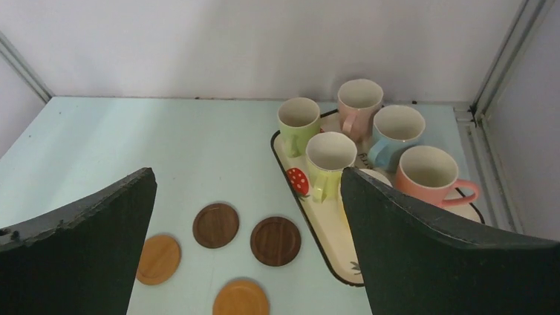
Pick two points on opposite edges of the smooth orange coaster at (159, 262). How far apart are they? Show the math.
Real span ≈ 8.6 cm
Edges: (153, 284), (166, 236)
Span in the image = sqrt((166 - 153)^2 + (284 - 236)^2) = 50 px
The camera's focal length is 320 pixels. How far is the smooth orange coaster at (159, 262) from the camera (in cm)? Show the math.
Depth = focal length * real span / span in the image = 320 * 8.6 / 50 = 55.0 cm
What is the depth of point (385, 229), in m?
0.102
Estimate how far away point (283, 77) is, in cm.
76.1
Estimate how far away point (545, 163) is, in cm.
48.2
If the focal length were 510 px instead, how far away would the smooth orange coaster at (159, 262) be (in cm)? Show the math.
Depth = focal length * real span / span in the image = 510 * 8.6 / 50 = 87.7 cm
